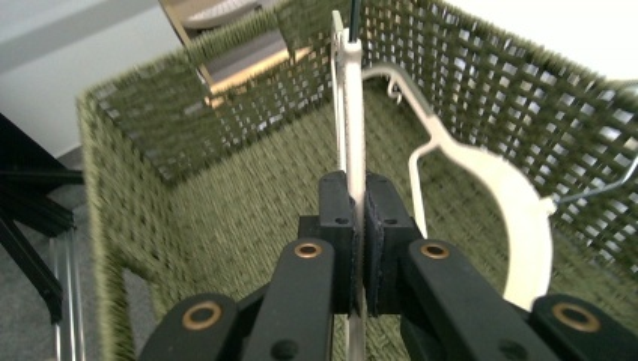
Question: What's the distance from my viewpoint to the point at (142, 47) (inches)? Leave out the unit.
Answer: 46.2

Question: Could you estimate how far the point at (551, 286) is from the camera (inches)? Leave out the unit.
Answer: 8.4

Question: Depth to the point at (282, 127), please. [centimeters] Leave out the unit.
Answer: 34.4

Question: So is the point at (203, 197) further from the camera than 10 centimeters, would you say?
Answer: Yes.

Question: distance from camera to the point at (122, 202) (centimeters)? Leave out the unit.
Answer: 20.5

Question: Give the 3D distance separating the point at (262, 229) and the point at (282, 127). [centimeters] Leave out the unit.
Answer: 11.8

